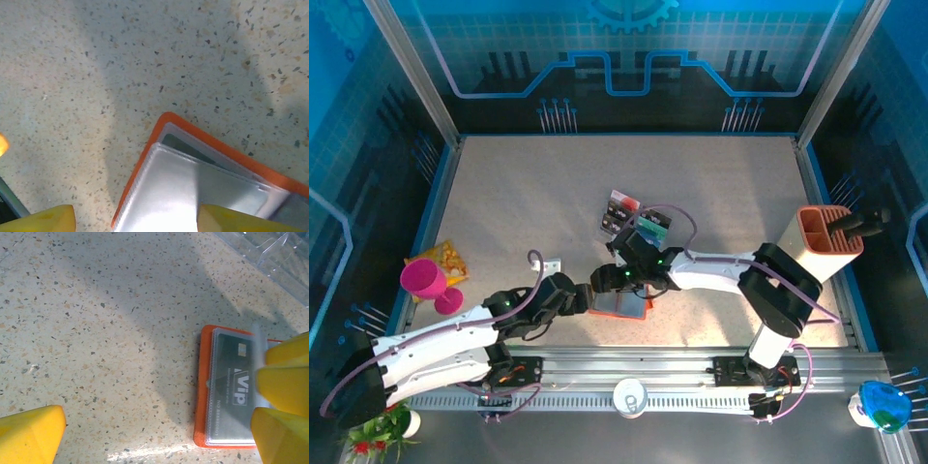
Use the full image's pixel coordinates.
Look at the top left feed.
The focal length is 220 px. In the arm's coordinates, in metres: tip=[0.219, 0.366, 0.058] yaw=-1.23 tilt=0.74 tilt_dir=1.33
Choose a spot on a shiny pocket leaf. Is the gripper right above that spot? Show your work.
Shiny pocket leaf: at (171, 204)
Spot straight below the gripper: (160, 201)
Offset right in the image ≈ 0.006 m
Offset up in the image ≈ -0.001 m
Image right, in the arm's axes = (cos(yaw), sin(yaw)) = (cos(-1.23), sin(-1.23)) = (0.334, -0.942)
Image up, in the arm's axes = (-sin(yaw), cos(yaw)) = (0.942, 0.334)
Move = offset right × image right + offset up × image up = 0.006 × (0.334, -0.942) + (-0.001) × (0.942, 0.334) = (0.001, -0.006) m
Target = tip + move = (0.219, 0.366) + (0.001, -0.006) = (0.220, 0.360) m
Distance to move = √(0.001² + (-0.006)²) = 0.006 m
Lined up (within 0.02 m)? 0.006 < 0.02, so yes
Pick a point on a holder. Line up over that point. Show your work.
Holder: at (181, 124)
Spot straight below the gripper: (160, 201)
Offset right in the image ≈ 0.002 m
Offset up in the image ≈ 0.038 m
Image right, in the arm's axes = (cos(yaw), sin(yaw)) = (cos(-1.23), sin(-1.23)) = (0.334, -0.942)
Image up, in the arm's axes = (-sin(yaw), cos(yaw)) = (0.942, 0.334)
Move = offset right × image right + offset up × image up = 0.002 × (0.334, -0.942) + 0.038 × (0.942, 0.334) = (0.036, 0.011) m
Target = tip + move = (0.219, 0.366) + (0.036, 0.011) = (0.255, 0.377) m
Distance to move = √(0.036² + 0.011²) = 0.038 m
Lined up to begin with (within 0.02 m)? 0.038 ≥ 0.02, so no
